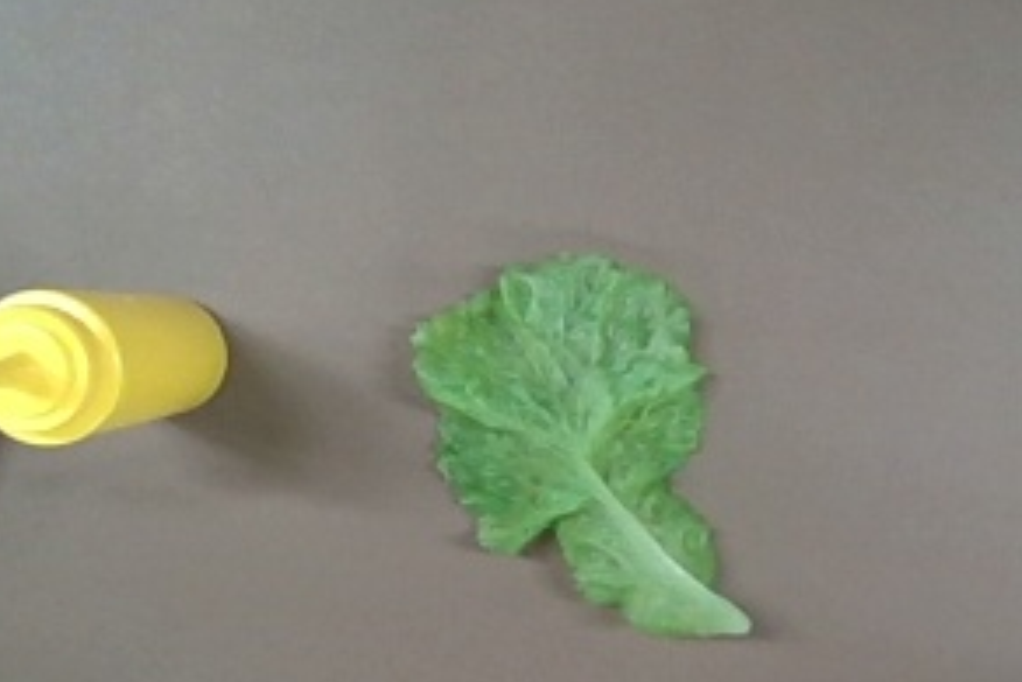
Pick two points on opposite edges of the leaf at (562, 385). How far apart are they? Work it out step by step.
True size ≈ 13.8 cm
Endpoints: (541, 264), (602, 602)
Apparent size = √((602 - 541)² + (602 - 264)²) = 343 px
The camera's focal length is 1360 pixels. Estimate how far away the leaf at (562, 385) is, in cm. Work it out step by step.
Depth = focal length × true size / apparent size = 1360 × 13.8 / 343 = 54.7 cm
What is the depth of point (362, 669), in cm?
56.8
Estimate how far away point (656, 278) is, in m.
0.55
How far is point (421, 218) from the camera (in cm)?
54.7
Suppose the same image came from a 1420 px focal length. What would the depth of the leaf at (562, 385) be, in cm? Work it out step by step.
Depth = focal length × true size / apparent size = 1420 × 13.8 / 343 = 57.1 cm
